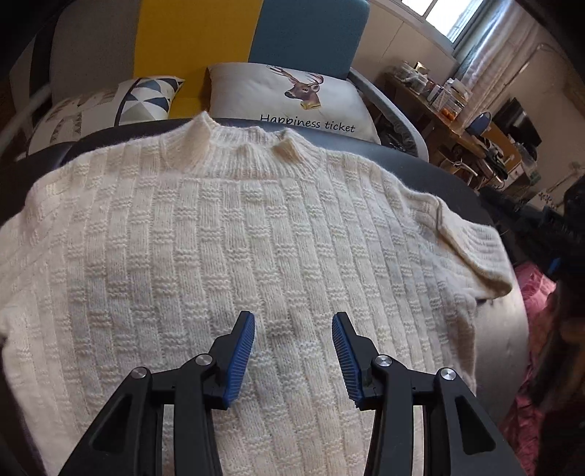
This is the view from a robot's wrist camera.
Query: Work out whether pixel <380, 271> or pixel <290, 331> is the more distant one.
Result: pixel <380, 271>
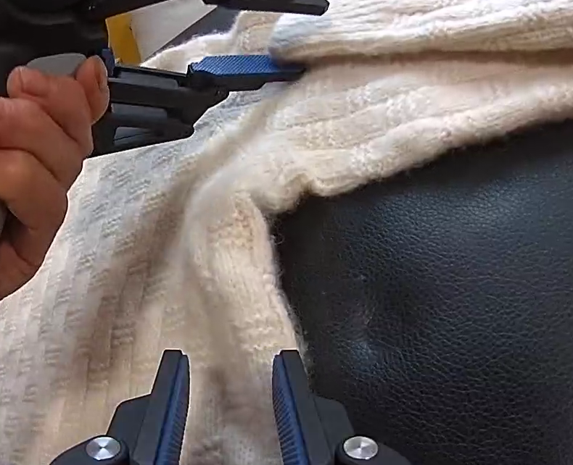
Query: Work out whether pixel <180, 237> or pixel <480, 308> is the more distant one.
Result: pixel <180, 237>
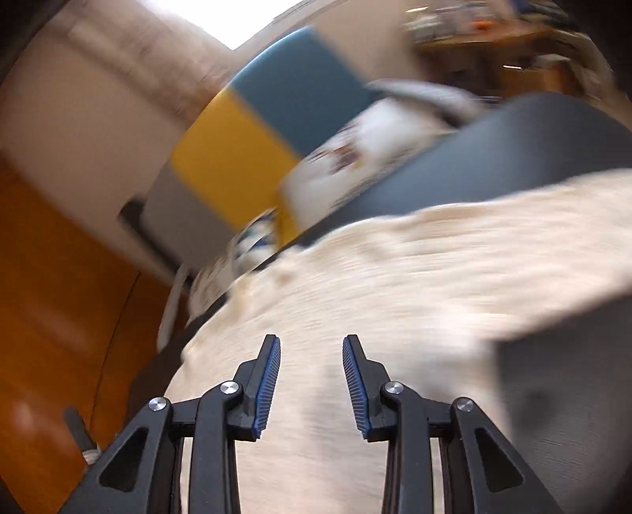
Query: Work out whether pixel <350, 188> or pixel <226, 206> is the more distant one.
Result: pixel <226, 206>
